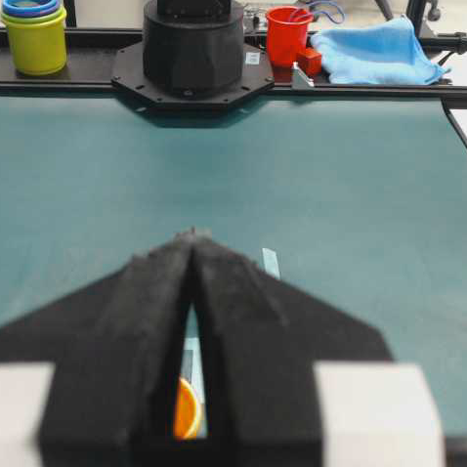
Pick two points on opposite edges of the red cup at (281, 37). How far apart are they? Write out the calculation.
Actual span ≈ 5.3 cm
Edge pixels: (267, 37), (306, 37)
Span in the image = 306 − 267 = 39 px
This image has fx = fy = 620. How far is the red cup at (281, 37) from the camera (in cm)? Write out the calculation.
Depth = focal length × actual span / span in the image = 620 × 5.3 / 39 = 84.3 cm
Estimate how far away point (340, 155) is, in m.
0.72
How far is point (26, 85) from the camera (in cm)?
83.4
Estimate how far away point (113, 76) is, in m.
0.81
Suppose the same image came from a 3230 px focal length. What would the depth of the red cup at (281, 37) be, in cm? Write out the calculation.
Depth = focal length × actual span / span in the image = 3230 × 5.3 / 39 = 438.9 cm
